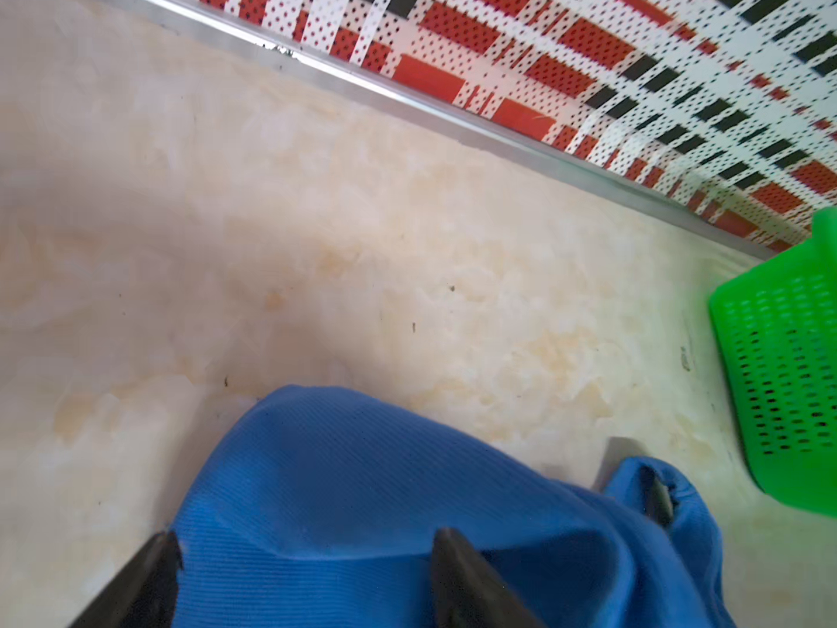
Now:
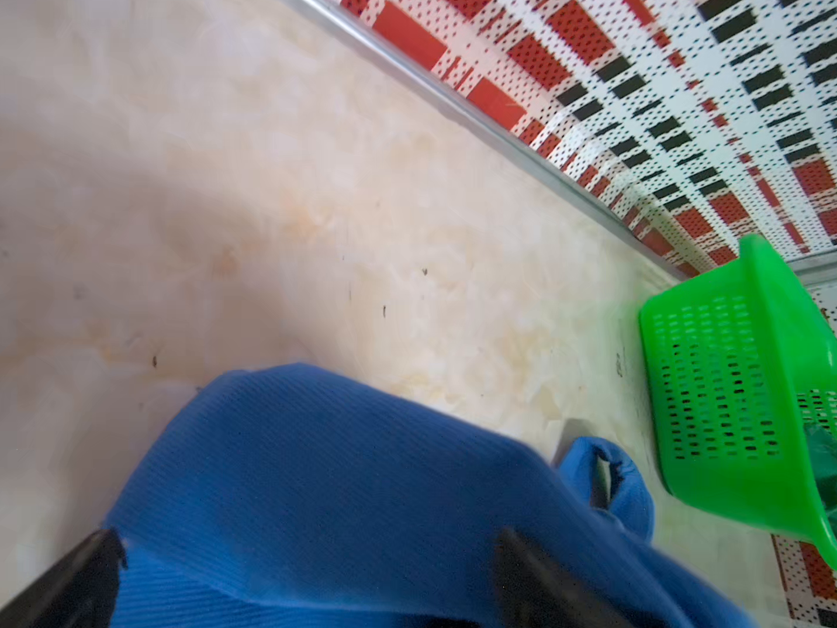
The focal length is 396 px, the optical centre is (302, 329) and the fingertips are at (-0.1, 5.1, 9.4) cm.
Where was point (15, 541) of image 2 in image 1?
[140, 512]
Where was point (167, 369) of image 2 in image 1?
[235, 387]
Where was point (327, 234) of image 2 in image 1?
[357, 268]
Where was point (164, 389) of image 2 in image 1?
[234, 402]
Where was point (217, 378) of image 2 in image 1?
[272, 393]
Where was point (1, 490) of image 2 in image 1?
[130, 477]
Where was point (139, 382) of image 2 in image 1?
[216, 398]
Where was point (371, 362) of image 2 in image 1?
[404, 373]
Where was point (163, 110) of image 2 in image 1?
[221, 193]
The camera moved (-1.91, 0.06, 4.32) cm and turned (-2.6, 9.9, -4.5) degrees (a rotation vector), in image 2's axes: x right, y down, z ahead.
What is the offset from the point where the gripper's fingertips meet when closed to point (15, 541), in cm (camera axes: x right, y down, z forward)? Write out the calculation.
Match in image 1: (140, 512)
Lens distortion: small, but non-square pixels can throw off triangulation
Depth by eye ≈ 12.2 cm
Right of the camera ≈ -8.9 cm
Down from the camera ≈ 6.2 cm
From the fingertips = (right, down, depth) - fingertips = (-8.9, 6.2, 12.2) - (-0.1, 5.1, 9.4) = (-8.8, 1.1, 2.8) cm
Is that point where the fingertips would close? no
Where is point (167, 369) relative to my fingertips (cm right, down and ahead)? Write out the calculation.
Match in image 1: (235, 387)
Lens distortion: small, but non-square pixels can throw off triangulation
Depth by eye ≈ 15.7 cm
Right of the camera = (x - centre x) · depth / focal length = (167 - 302) · 15.7 / 396 = -5.4 cm
Down from the camera = (y - centre y) · depth / focal length = (369 - 329) · 15.7 / 396 = 1.6 cm
From the fingertips = (right, down, depth) - fingertips = (-5.4, 1.6, 15.7) - (-0.1, 5.1, 9.4) = (-5.3, -3.5, 6.3) cm
Is that point where the fingertips would close? no
